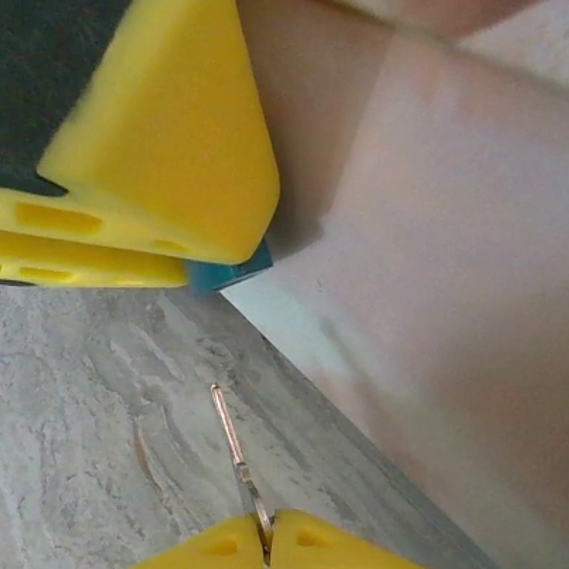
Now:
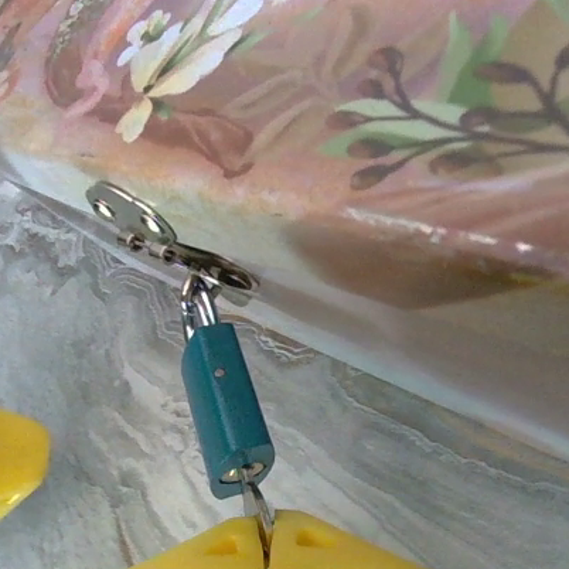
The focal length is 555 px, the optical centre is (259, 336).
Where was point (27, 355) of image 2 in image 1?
hidden
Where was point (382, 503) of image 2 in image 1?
[393, 466]
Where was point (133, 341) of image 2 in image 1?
hidden
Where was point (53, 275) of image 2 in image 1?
hidden
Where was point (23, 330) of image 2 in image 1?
hidden
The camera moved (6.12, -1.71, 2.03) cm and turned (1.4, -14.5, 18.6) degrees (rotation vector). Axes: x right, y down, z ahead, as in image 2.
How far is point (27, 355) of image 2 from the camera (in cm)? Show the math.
Same point in image 1: hidden, so can't triangulate
Depth ≈ 23.5 cm
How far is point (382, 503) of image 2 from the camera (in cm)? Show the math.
Same point in image 1: (393, 466)
Lens distortion: small
Without the rotation = (393, 466) rotated by (-1.4, 14.5, -18.6) degrees = (597, 416)
Shift in x = 597 - 382 = 215 px
Pixels from centre = 597 - 259 = 338 px
Depth = (focal length · move right - pixels from centre · move ahead) / shift = (555 · 6.12 - 338 · 2.03) / 215 = (3396.6 - 686.14) / 215 = 2710.46 / 215 = 12.6 cm
